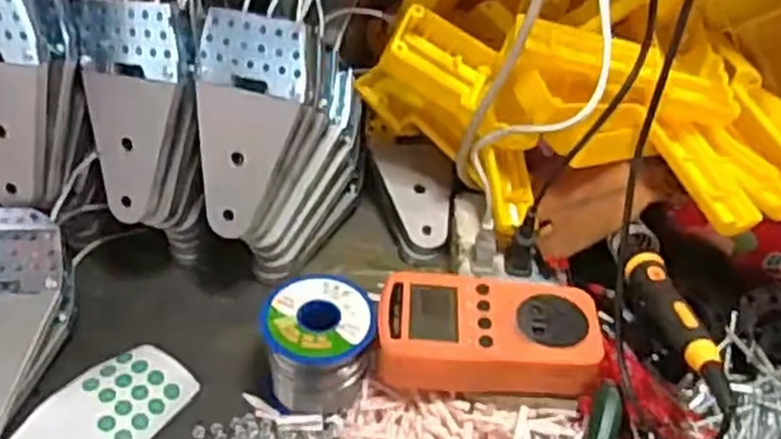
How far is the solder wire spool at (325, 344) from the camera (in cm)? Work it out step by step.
Edges: (319, 274), (319, 414)
Physical size ~ 8.5 cm
Size in pixels = 414 - 274 = 140 px
Focal length ~ 800 px
Distance = focal length * physical size / size in pixels = 800 * 8.5 / 140 = 48.6 cm
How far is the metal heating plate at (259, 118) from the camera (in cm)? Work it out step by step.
Edges: (244, 1), (243, 236)
Physical size ~ 14.3 cm
Size in pixels = sqrt((244 - 243)**2 + (236 - 1)**2) = 235 px
Distance = focal length * physical size / size in pixels = 800 * 14.3 / 235 = 48.7 cm
